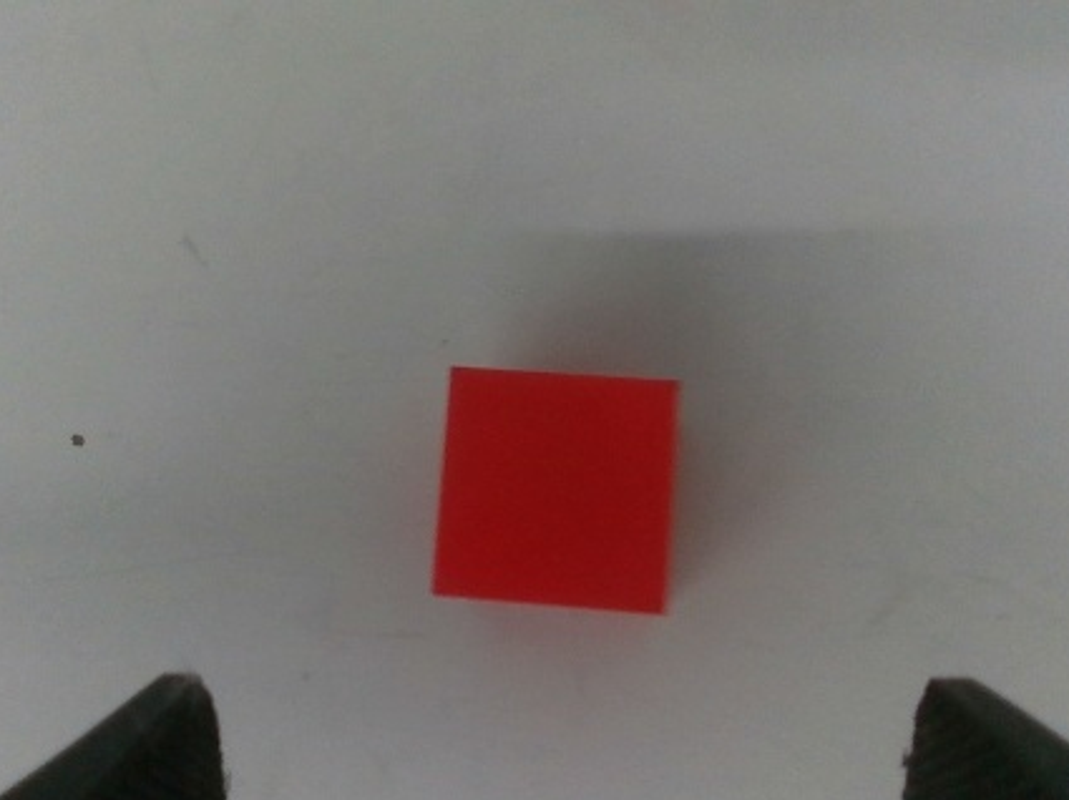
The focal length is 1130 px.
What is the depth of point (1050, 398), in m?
0.28
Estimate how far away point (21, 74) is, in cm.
32.2
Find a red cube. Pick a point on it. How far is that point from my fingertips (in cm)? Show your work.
Where the fingertips would meet: pixel (557, 765), depth ≈ 11.9 cm
Red cube: pixel (562, 438), depth ≈ 23.9 cm
Ahead = object depth − fingertip depth = 23.9 − 11.9 = 12.0 cm
Right of the fingertips ≈ 0.9 cm
Down from the fingertips ≈ -3.6 cm
Distance = √(ahead² + right² + down²) = √(12.0² + 0.9² + (-3.6)²) = 12.6 cm
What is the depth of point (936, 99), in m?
0.29
